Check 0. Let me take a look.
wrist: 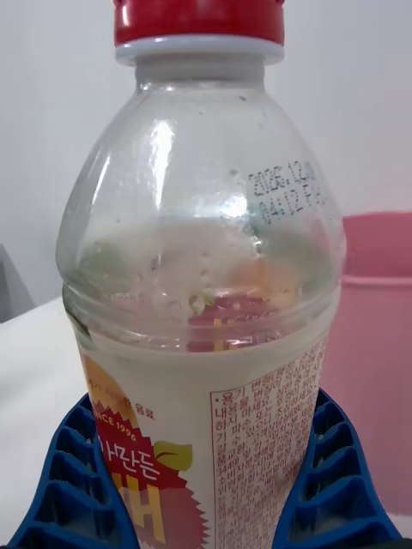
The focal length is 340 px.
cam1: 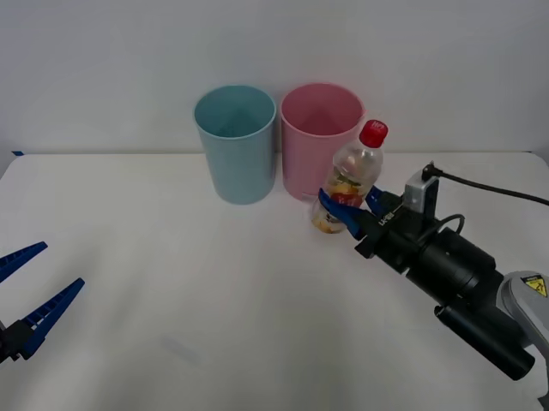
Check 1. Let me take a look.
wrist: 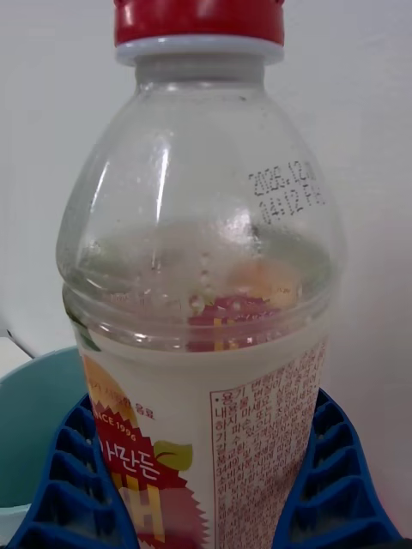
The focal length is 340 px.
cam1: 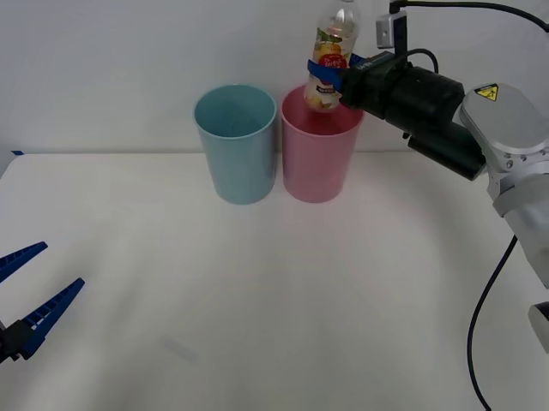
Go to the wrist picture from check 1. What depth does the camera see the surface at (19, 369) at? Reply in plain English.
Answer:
It's 31.9 cm away.
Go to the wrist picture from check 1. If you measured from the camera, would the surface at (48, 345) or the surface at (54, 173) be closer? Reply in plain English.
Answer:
Should be the surface at (54, 173).
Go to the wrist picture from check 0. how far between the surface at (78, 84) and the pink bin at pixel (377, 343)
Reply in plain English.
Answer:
Somewhere around 63.7 cm.
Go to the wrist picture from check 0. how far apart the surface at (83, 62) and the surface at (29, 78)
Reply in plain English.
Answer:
I get 21.4 cm.
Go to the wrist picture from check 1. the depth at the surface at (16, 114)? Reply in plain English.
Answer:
That's 32.8 cm.
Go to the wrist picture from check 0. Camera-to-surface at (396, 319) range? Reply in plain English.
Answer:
Estimated at 20.7 cm.
